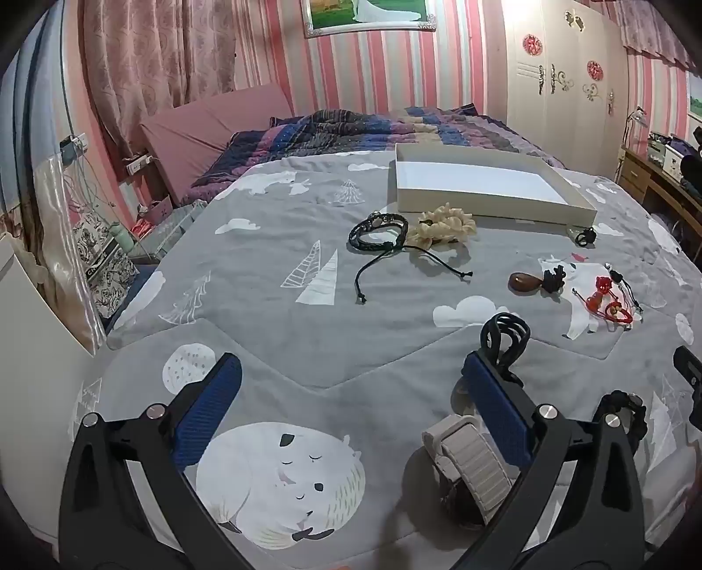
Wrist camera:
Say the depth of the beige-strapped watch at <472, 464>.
Approx. 100 mm
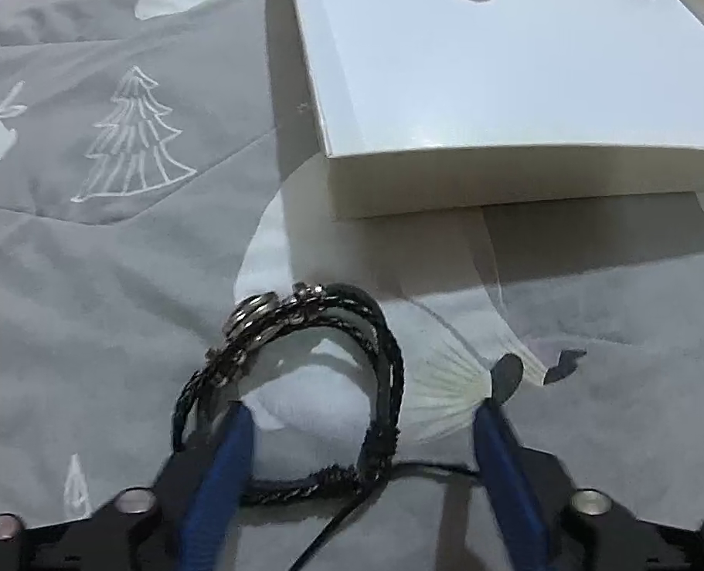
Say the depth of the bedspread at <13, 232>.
Approx. 159 mm
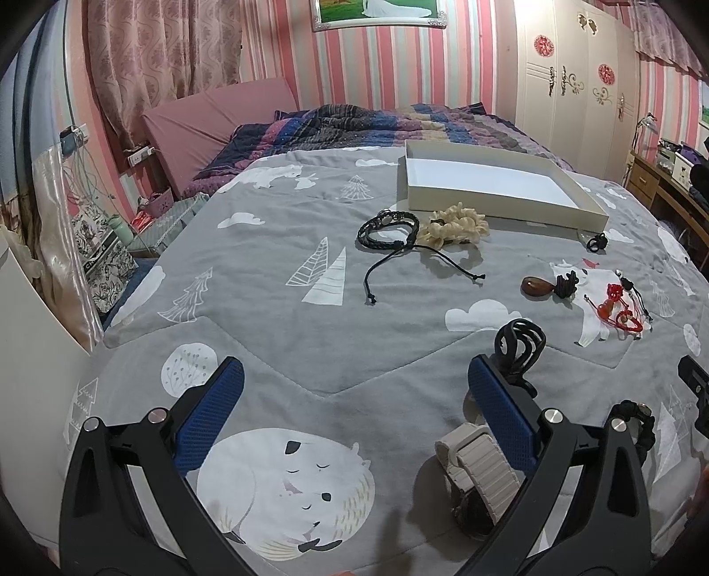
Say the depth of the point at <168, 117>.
Approx. 1058 mm
